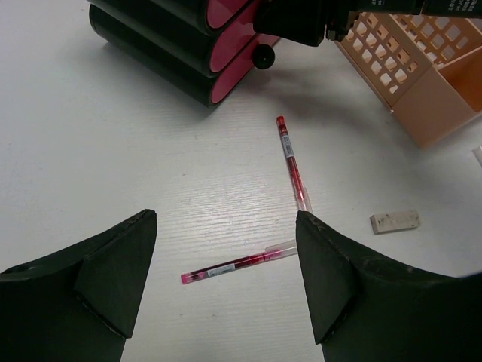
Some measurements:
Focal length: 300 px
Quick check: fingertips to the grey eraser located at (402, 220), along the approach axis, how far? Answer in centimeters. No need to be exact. 10 centimeters.
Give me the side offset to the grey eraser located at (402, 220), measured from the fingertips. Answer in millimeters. Right 200 millimeters.
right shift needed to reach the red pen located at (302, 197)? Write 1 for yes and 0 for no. 1
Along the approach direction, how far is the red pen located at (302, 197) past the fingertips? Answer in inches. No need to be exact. 5 inches.
